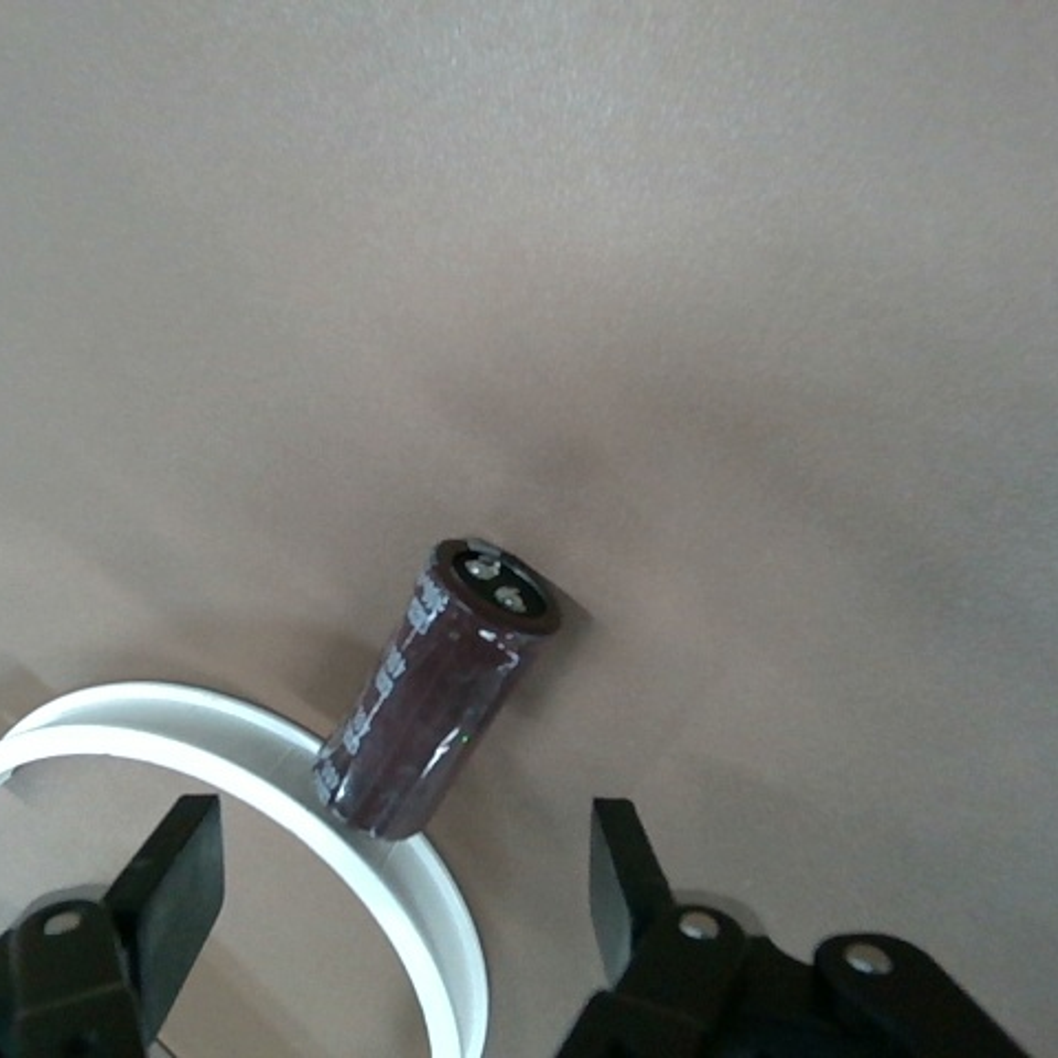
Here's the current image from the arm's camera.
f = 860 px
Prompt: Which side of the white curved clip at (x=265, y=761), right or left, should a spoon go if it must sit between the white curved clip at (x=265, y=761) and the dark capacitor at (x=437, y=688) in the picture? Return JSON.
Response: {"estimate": "right"}

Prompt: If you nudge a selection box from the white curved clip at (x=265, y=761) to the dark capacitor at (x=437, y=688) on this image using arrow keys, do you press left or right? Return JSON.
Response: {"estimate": "right"}

